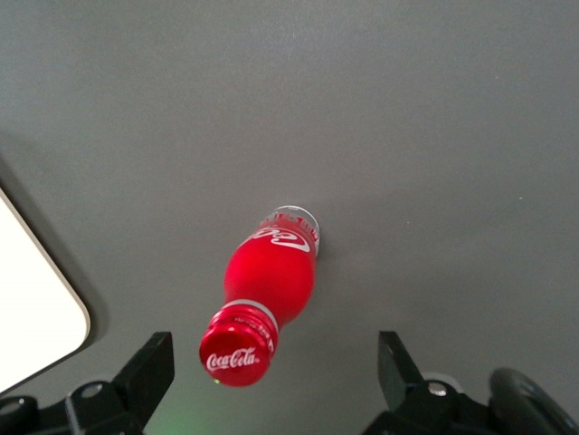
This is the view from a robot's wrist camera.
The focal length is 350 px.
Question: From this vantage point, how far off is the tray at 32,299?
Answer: 338 mm

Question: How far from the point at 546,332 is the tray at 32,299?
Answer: 484 mm

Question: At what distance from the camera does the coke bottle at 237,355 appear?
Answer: 126 mm

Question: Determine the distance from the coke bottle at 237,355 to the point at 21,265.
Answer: 318 mm

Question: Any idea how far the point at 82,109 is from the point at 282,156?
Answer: 181 mm

